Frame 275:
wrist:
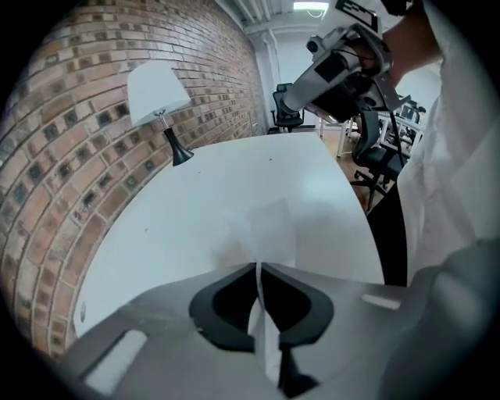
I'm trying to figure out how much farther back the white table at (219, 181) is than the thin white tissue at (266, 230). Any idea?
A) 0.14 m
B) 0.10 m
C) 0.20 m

B) 0.10 m

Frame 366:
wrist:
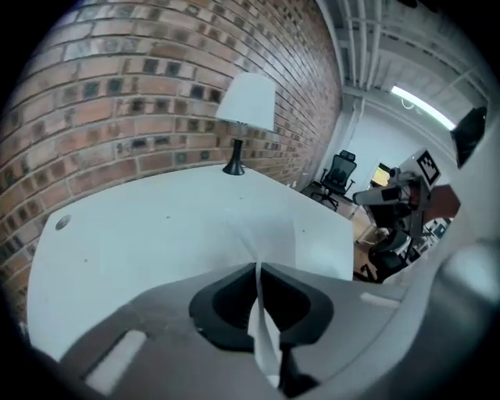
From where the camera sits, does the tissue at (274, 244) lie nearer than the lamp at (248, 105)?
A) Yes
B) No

A) Yes

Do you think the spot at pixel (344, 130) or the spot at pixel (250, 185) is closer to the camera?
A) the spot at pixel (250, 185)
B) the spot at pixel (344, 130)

A) the spot at pixel (250, 185)

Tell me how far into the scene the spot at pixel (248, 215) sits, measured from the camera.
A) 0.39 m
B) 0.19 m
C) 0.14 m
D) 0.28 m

D) 0.28 m

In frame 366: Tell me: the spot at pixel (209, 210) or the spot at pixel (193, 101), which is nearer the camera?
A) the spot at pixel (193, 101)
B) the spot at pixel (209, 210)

B) the spot at pixel (209, 210)

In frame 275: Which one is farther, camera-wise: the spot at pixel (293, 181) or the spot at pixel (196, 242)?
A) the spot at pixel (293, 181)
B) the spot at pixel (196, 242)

A) the spot at pixel (293, 181)

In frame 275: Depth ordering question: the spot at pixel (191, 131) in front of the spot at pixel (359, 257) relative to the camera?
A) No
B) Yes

A) No

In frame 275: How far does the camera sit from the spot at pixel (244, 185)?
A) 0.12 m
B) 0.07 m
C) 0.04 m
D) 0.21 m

D) 0.21 m

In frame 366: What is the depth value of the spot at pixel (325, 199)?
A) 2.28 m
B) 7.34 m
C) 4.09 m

A) 2.28 m

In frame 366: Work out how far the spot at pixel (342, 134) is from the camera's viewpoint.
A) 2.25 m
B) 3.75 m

A) 2.25 m

